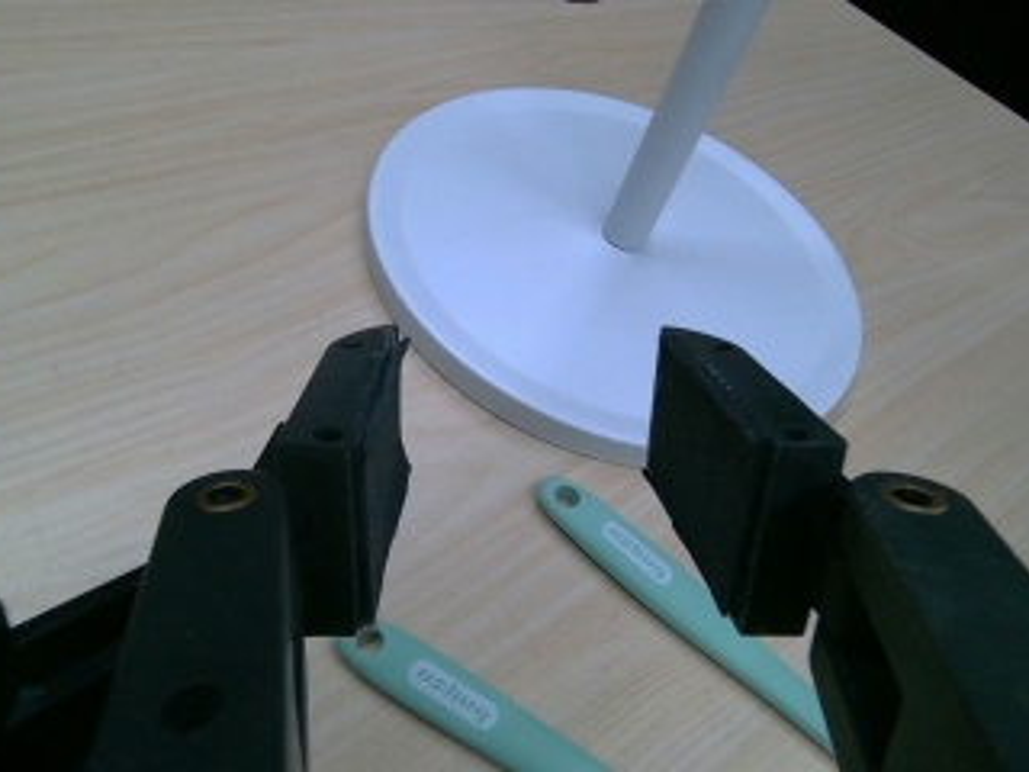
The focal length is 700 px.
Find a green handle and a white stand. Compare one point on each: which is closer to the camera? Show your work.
Green handle: pixel (413, 673), depth ≈ 17.3 cm
White stand: pixel (532, 307), depth ≈ 25.3 cm
Comparison: 17.3 < 25.3
Answer: green handle
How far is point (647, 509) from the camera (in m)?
0.22
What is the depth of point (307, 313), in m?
0.24
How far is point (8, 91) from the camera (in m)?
0.28
